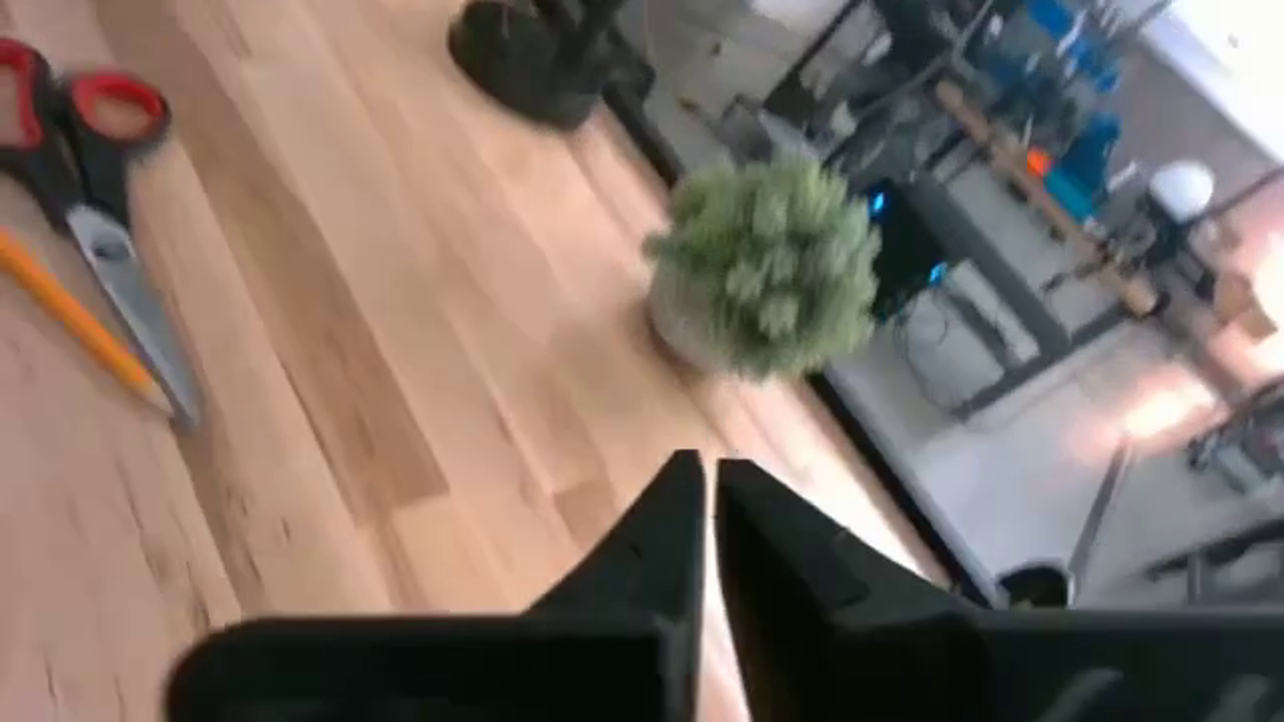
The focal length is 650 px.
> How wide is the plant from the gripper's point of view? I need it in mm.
Looks like 133 mm.
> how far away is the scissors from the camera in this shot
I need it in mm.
It's roughly 257 mm from the lens.
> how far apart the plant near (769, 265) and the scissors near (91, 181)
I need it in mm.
Looks like 302 mm.
